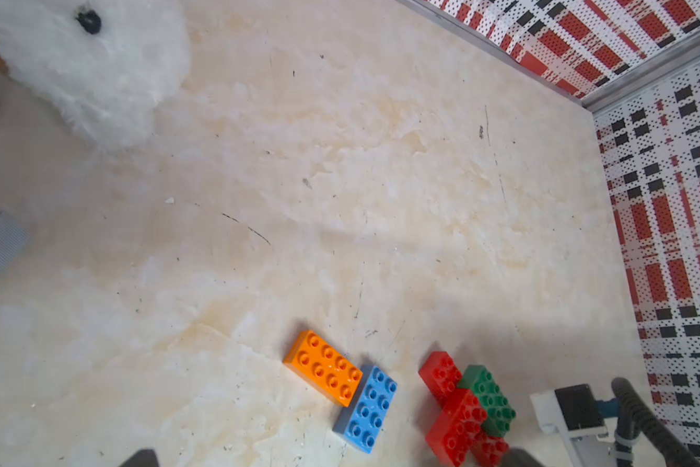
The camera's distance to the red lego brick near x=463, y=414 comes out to 34.2 centimetres.
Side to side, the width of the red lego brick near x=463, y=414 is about 3.8 centimetres.
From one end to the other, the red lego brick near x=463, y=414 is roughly 6.8 centimetres.
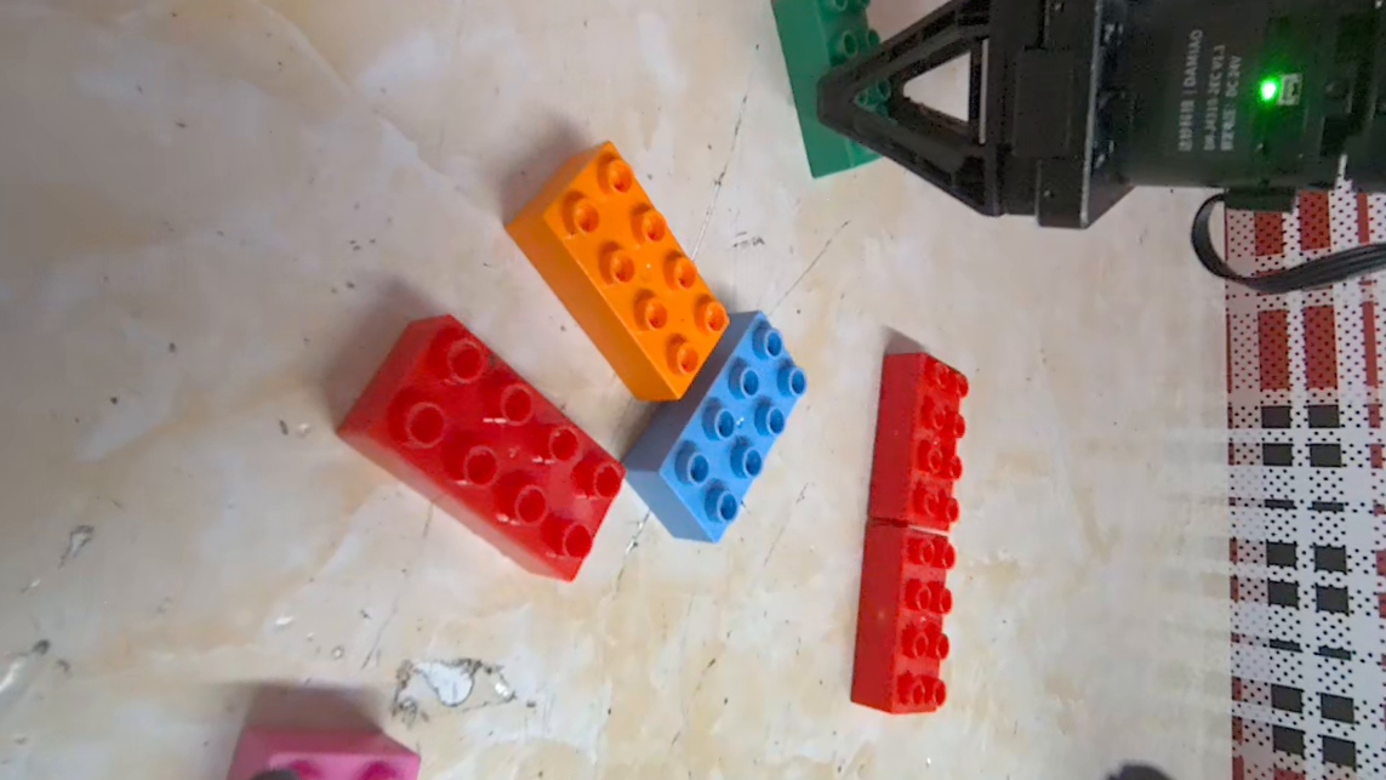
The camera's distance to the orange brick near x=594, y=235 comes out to 21.5 centimetres.
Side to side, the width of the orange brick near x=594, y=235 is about 3.5 centimetres.
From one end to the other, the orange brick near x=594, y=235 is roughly 6.4 centimetres.
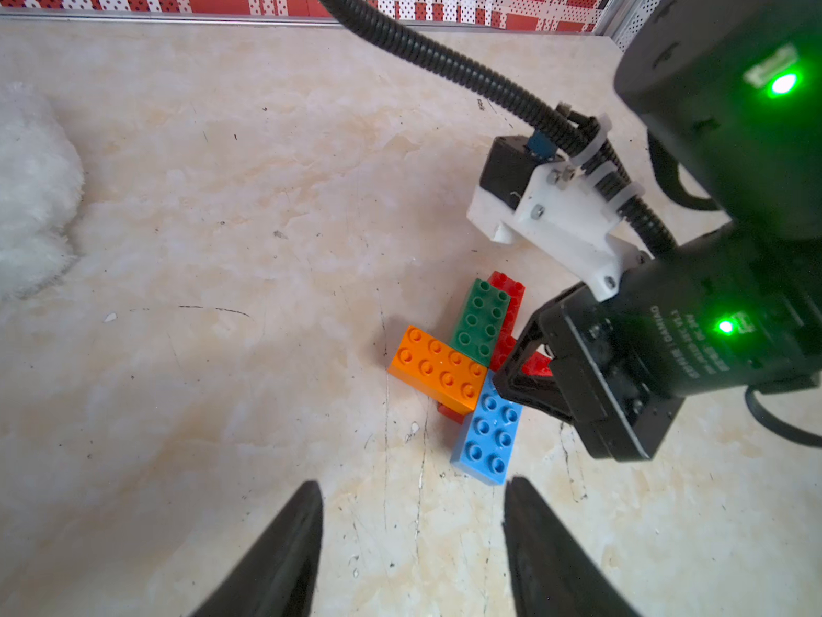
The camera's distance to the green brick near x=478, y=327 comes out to 26.2 centimetres.
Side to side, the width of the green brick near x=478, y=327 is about 3.2 centimetres.
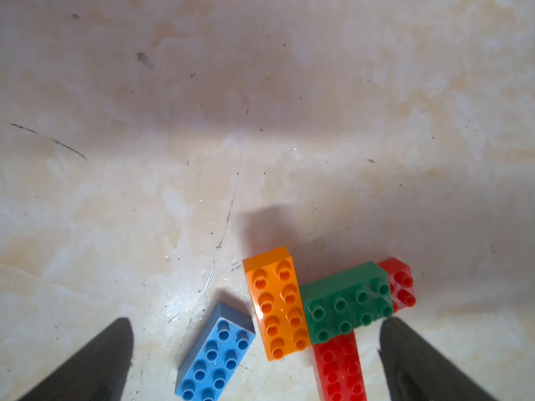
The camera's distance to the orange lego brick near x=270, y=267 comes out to 16.3 centimetres.
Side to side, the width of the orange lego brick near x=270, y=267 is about 3.1 centimetres.
